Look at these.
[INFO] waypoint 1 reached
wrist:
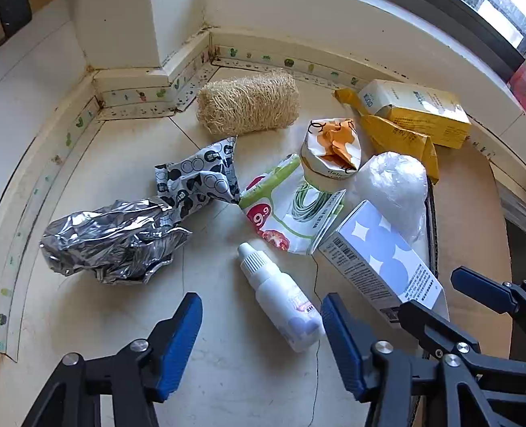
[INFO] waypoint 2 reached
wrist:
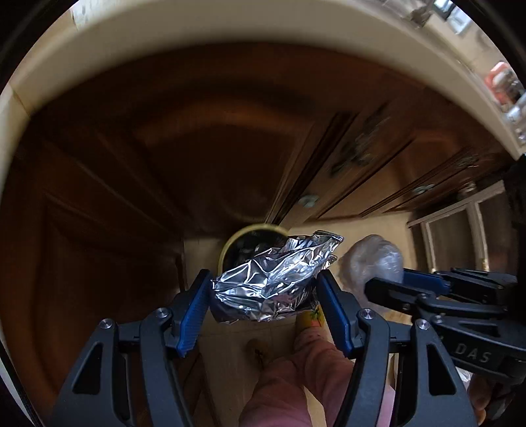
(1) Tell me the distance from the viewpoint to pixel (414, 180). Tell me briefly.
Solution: Its depth is about 41.2 centimeters.
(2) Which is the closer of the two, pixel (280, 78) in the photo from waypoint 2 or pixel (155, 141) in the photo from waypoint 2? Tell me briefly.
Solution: Pixel (280, 78) in the photo from waypoint 2 is closer to the camera.
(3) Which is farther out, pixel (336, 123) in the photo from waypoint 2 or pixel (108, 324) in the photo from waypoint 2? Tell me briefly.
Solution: Pixel (336, 123) in the photo from waypoint 2 is more distant.
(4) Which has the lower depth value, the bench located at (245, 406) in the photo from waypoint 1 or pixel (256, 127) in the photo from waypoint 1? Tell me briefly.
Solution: The bench located at (245, 406) in the photo from waypoint 1 is closest.
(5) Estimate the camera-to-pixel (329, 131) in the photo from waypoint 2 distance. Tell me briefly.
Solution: 19.4 centimeters.
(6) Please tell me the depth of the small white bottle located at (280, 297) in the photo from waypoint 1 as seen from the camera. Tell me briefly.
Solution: Approximately 13.1 centimeters.
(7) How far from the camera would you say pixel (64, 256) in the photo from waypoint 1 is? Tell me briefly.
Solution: 8.6 centimeters, roughly.
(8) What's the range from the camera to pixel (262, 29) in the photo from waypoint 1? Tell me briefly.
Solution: The depth is 22.5 centimeters.
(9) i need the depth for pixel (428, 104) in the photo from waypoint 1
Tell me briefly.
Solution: 19.8 centimeters from the camera.
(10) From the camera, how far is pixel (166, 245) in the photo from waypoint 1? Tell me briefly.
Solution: 13.9 centimeters, roughly.
